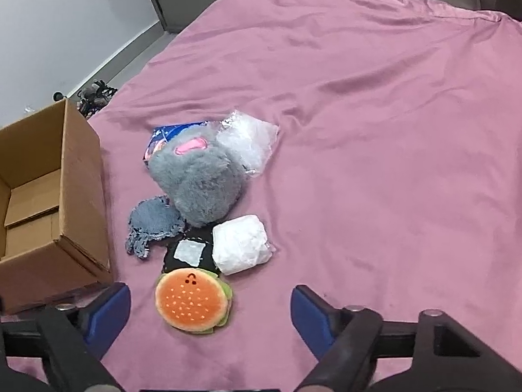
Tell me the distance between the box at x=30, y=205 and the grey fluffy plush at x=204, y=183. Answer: 265 mm
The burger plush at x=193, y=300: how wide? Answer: 61 mm
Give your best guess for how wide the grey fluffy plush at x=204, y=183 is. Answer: 63 mm
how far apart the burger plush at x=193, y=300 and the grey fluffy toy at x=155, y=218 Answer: 109 mm
